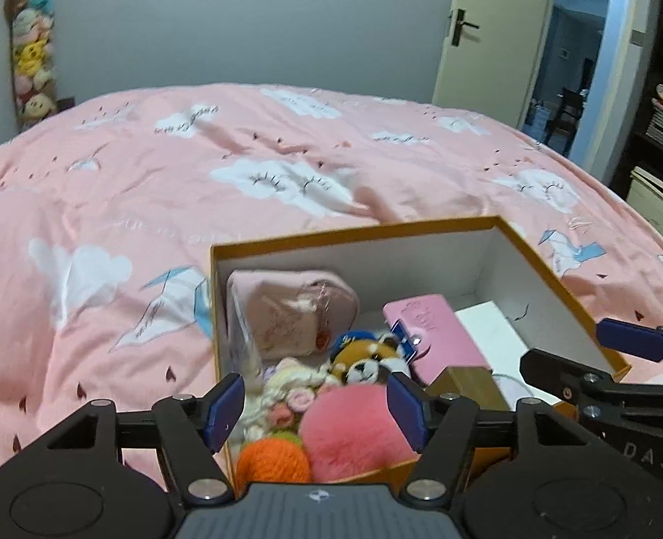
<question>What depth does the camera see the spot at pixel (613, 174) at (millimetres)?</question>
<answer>Looks like 1689 millimetres.</answer>
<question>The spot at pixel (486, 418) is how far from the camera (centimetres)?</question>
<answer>Estimated at 9.1 centimetres.</answer>
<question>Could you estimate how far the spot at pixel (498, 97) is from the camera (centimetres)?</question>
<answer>Roughly 218.9 centimetres.</answer>
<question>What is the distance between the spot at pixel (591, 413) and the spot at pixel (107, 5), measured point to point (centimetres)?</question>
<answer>Close to 238.4 centimetres.</answer>
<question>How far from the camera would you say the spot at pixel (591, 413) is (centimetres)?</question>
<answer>Around 10.6 centimetres.</answer>
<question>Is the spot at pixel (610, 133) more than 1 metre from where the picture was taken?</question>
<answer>yes</answer>
